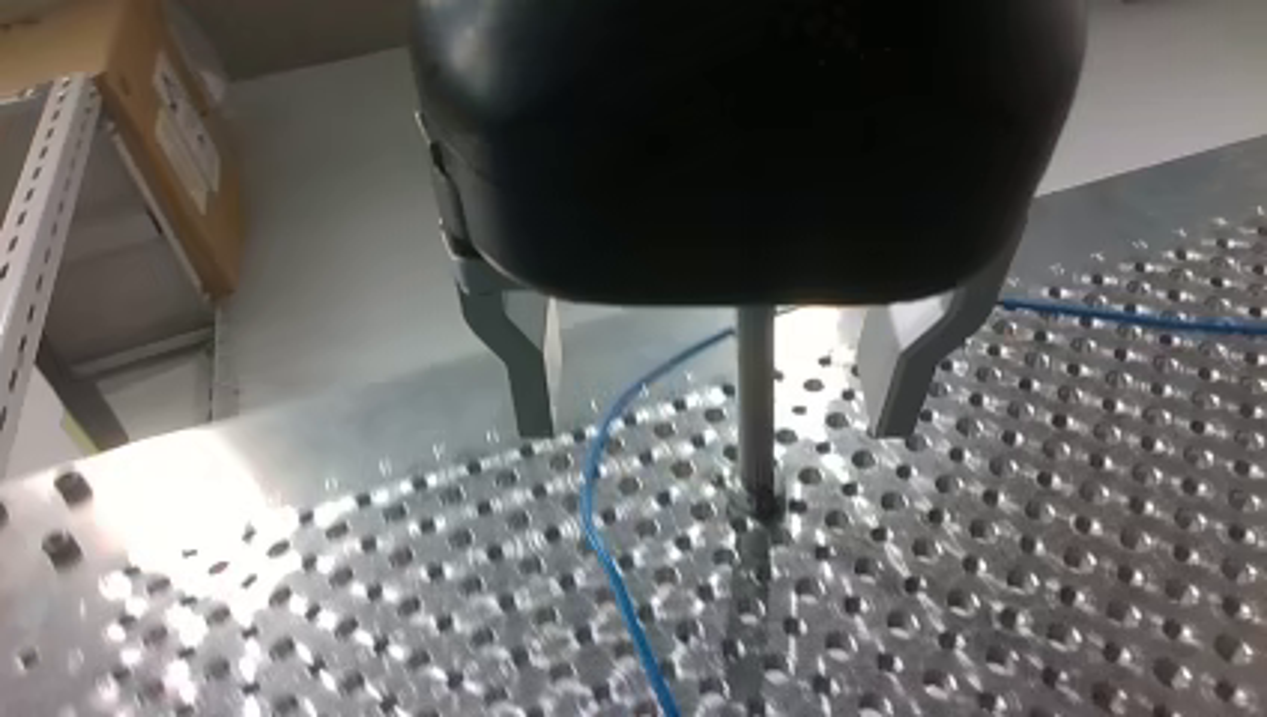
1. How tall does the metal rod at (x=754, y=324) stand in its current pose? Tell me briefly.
I'd say 8.3 cm.
